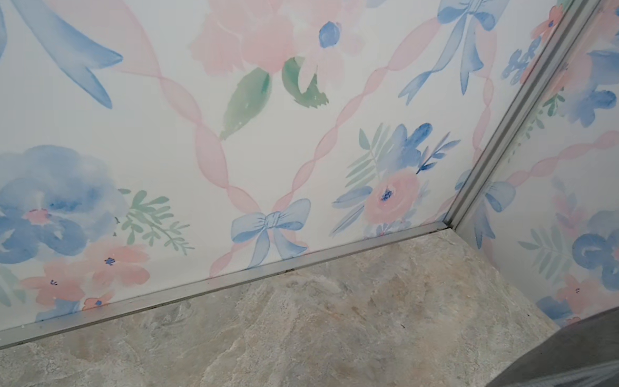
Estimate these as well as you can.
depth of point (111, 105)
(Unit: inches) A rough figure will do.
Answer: Roughly 14in.
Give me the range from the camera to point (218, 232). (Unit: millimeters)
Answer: Roughly 519mm.
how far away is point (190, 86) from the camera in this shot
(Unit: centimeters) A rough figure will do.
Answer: Roughly 40cm.
